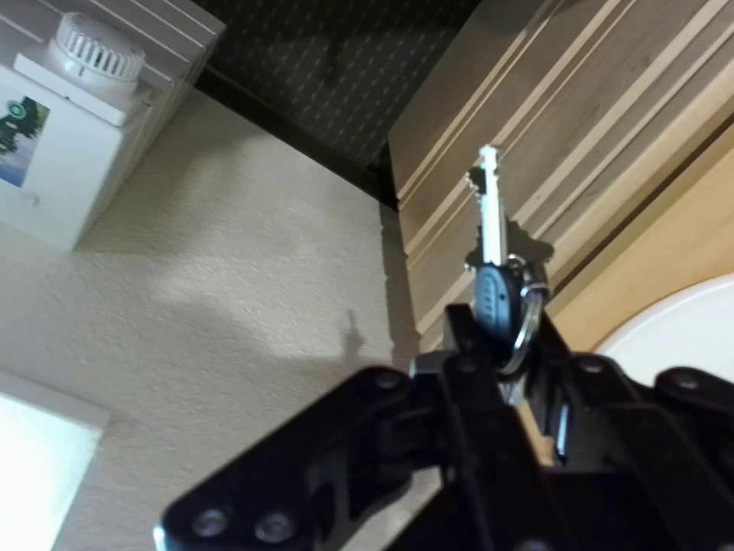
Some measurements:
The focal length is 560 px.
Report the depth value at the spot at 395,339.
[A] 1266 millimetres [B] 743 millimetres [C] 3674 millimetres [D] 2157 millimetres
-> B
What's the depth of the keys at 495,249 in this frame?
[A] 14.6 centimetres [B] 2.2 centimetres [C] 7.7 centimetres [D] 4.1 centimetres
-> A
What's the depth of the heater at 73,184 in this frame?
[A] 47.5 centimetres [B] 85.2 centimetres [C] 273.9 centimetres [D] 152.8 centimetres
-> A
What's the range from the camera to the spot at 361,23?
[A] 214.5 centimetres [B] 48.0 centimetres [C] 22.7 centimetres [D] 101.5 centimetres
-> D
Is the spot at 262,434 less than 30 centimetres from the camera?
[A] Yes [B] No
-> B
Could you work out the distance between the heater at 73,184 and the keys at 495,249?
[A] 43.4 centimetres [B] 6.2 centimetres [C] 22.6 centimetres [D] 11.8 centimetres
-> A
